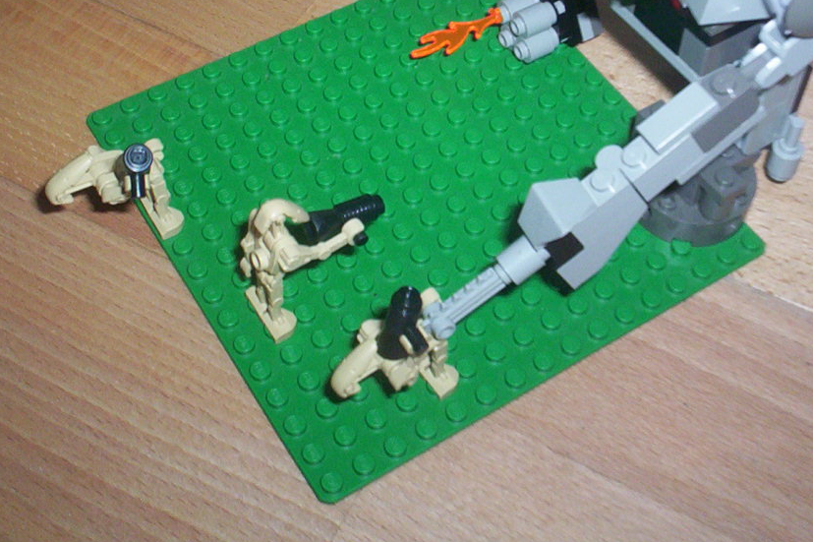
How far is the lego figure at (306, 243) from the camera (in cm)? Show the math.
Opposite edges: (380, 197), (269, 335)
Actual span ≈ 4.0 cm
Apparent span = sqrt((380 - 269)^2 + (335 - 197)^2) = 177 px
Focal length ≈ 1280 px
Distance = focal length * actual span / apparent span = 1280 * 4.0 / 177 = 28.9 cm
